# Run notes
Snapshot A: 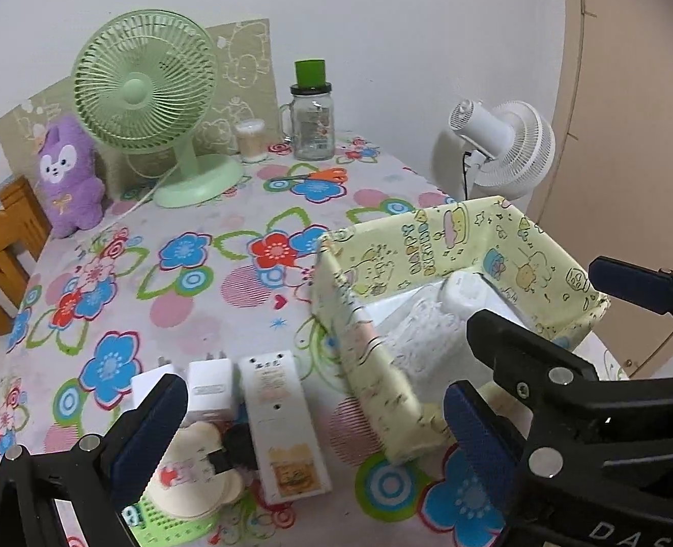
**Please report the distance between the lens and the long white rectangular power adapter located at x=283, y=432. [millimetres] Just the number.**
197

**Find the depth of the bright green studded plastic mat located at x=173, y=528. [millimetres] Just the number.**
145

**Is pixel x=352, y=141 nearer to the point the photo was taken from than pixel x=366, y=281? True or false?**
False

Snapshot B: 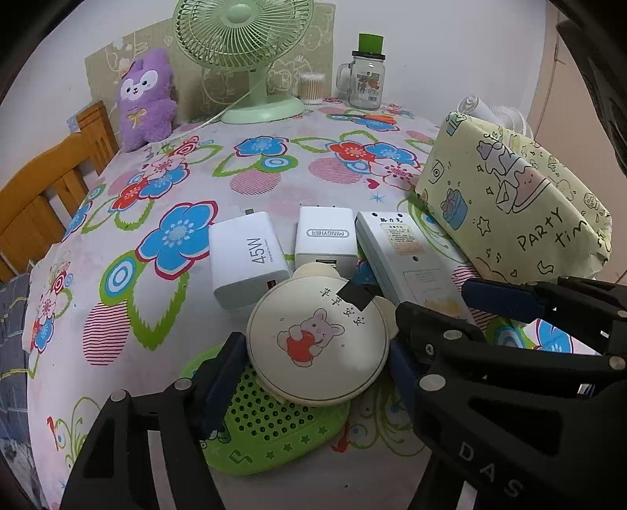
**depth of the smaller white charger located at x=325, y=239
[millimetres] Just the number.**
150

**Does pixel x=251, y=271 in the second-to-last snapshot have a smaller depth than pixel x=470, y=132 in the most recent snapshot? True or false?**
False

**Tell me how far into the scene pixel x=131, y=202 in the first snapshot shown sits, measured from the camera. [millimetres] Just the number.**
489

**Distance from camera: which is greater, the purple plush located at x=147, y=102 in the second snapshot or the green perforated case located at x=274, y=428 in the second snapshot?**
purple plush

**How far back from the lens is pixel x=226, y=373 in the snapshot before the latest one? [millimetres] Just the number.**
227

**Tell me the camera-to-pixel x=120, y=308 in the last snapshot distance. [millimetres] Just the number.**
139

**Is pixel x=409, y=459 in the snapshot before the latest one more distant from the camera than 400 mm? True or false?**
False

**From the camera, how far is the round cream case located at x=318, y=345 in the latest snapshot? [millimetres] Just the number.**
113

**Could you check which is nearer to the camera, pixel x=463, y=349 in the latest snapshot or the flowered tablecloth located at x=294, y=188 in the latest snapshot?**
pixel x=463, y=349 in the latest snapshot

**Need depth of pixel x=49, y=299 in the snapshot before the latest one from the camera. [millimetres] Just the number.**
314

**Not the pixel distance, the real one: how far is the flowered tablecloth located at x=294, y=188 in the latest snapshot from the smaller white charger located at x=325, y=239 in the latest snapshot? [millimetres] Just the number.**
100

